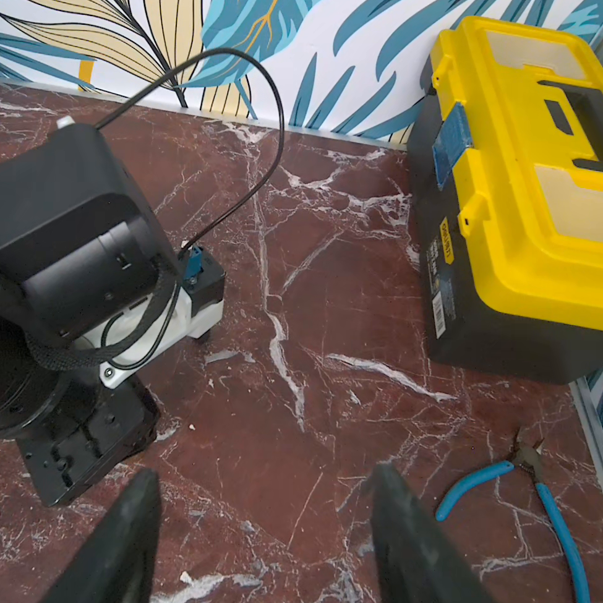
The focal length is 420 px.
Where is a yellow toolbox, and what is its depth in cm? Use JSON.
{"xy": [576, 273], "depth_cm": 28.9}
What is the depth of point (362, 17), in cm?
53.2
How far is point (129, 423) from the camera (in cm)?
23.1
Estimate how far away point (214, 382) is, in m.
0.40
